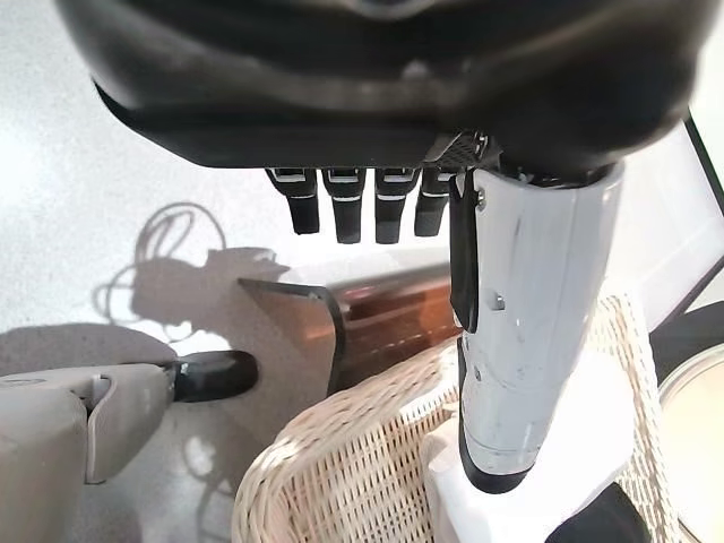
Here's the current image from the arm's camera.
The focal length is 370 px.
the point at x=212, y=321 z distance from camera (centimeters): 54.4
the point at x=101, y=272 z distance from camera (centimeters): 49.4
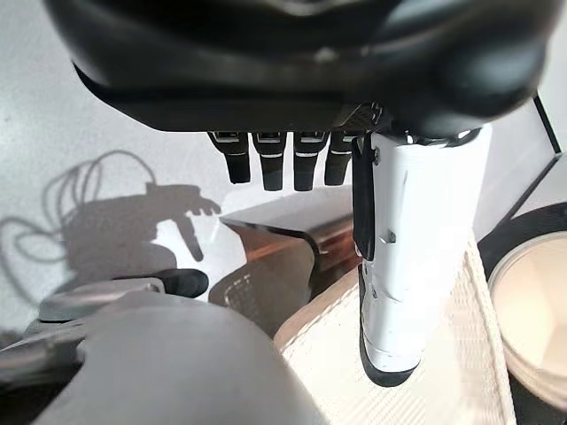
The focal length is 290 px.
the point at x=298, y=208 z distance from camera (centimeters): 76.7
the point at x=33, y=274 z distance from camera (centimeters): 51.4
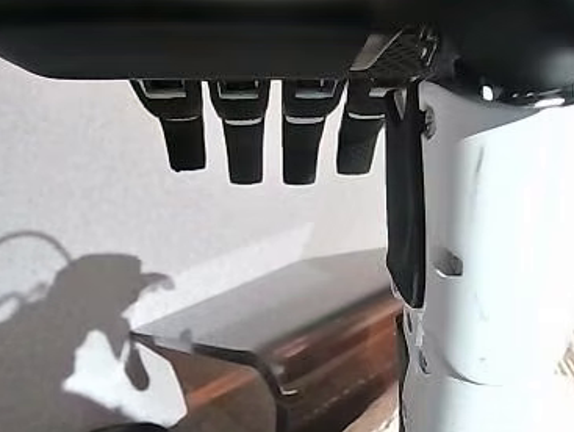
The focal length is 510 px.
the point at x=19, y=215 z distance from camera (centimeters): 62.9
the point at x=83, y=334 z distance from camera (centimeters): 62.1
